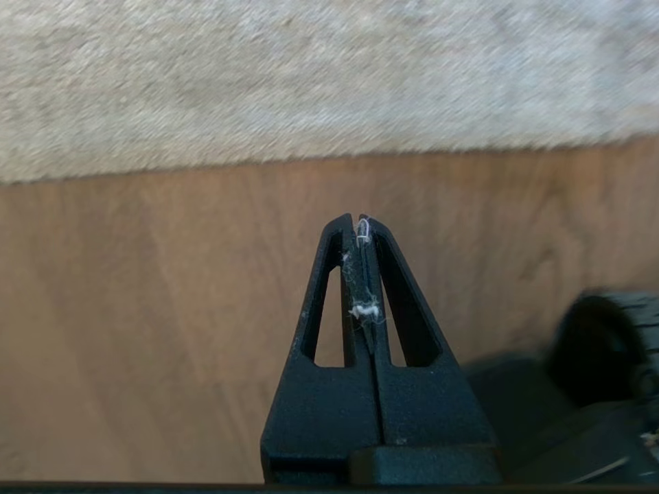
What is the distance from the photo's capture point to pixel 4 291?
466 mm

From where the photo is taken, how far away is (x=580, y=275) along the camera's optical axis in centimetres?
50.5

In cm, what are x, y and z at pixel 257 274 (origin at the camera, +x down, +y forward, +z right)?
(3.0, 47.5, -7.8)

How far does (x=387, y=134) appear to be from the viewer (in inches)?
15.54

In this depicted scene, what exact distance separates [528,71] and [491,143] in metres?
0.062

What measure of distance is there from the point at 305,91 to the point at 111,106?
0.533 ft

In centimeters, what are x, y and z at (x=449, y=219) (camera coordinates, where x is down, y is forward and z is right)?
(-2.7, 45.7, 12.2)

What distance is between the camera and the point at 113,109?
0.369 metres

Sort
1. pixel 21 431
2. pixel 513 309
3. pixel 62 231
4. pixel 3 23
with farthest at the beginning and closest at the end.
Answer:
pixel 21 431
pixel 513 309
pixel 62 231
pixel 3 23

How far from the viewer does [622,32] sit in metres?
0.357

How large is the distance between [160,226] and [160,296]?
0.292ft

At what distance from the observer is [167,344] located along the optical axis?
51.7cm

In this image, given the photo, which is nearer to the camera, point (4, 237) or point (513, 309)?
point (4, 237)

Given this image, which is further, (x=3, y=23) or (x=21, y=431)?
(x=21, y=431)

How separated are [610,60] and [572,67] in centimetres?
3.0

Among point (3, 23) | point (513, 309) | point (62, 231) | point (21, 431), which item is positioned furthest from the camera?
point (21, 431)

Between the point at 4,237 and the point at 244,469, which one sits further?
the point at 244,469

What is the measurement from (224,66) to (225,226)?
5.98 inches

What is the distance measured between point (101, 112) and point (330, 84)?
0.636 ft

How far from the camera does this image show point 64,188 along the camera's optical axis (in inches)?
16.21

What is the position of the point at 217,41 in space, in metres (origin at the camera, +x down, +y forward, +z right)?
(-0.162, 0.349, -0.088)

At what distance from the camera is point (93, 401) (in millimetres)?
556

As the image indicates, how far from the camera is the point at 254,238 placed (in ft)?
1.484
